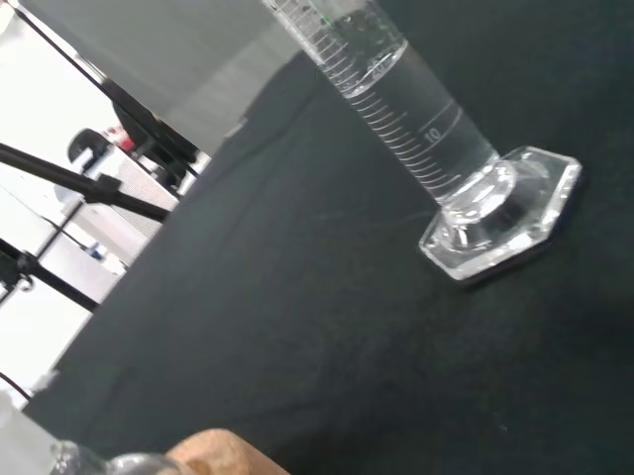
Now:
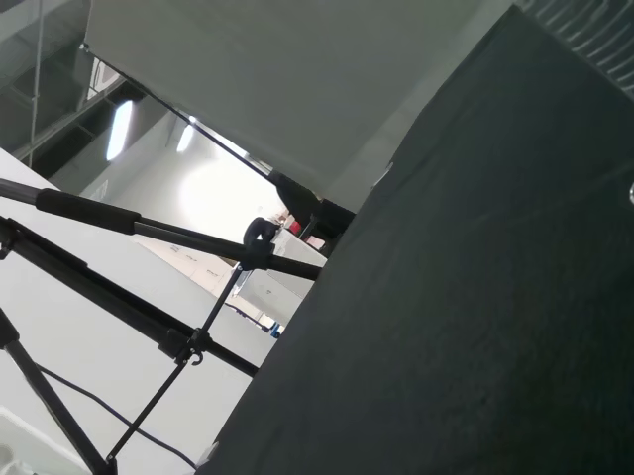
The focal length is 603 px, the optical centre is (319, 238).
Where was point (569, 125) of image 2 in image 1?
[397, 158]
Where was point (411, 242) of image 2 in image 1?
[265, 218]
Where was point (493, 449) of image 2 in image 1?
[319, 400]
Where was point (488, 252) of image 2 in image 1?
[329, 250]
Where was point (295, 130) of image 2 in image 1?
[142, 48]
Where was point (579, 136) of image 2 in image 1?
[402, 172]
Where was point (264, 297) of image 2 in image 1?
[90, 218]
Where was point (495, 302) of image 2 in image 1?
[330, 293]
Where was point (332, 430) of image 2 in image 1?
[189, 374]
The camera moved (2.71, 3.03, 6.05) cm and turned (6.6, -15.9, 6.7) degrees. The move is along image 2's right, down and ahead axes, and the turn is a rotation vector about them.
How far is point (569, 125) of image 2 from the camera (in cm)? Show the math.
Match in image 1: (397, 158)
Lens distortion: small
With the camera's turn undone = (397, 158) rotated by (-6.6, 15.9, -6.7) degrees = (570, 205)
Parallax in y = 205 - 125 = 80 px
Pixels from centre = 205 - 238 = -33 px
Depth = (focal length · move down - pixels from centre · move ahead) / parallax = (603 · 3.03 - (-33) · 6.05) / 80 = (1827.09 - (-199.65)) / 80 = 2026.74 / 80 = 25.3 cm
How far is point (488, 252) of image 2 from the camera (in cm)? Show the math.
Match in image 1: (329, 250)
Lens distortion: small
With the camera's turn undone = (329, 250) rotated by (-6.6, 15.9, -6.7) degrees = (508, 311)
Parallax in y = 311 - 252 = 59 px
Pixels from centre = 311 - 238 = 73 px
Depth = (focal length · move down - pixels from centre · move ahead) / parallax = (603 · 3.03 - 73 · 6.05) / 59 = (1827.09 - 441.65) / 59 = 1385.44 / 59 = 23.5 cm
